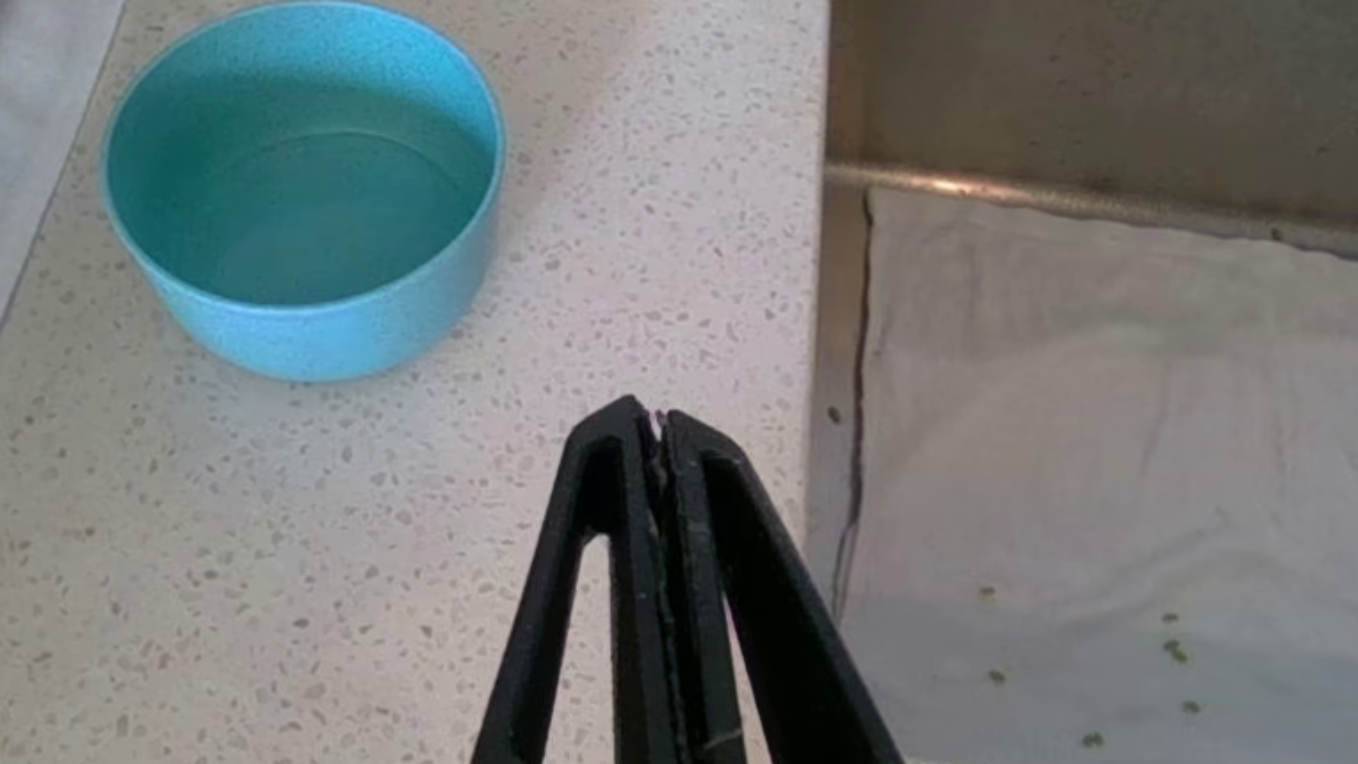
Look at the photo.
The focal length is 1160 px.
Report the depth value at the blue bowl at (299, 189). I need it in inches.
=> Roughly 14.0 inches.
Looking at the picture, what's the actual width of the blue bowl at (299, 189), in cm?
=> Looks like 11.0 centimeters.
